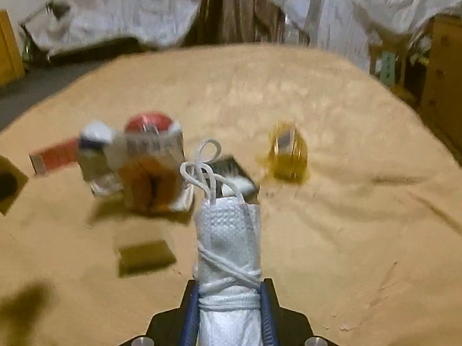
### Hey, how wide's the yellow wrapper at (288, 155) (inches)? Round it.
I'd put it at 2 in.

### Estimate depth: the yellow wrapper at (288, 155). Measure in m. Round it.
Somewhere near 0.32 m.

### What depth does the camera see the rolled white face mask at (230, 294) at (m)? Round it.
Around 0.11 m.

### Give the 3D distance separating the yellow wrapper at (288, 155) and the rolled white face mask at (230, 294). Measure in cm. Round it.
Close to 24 cm.

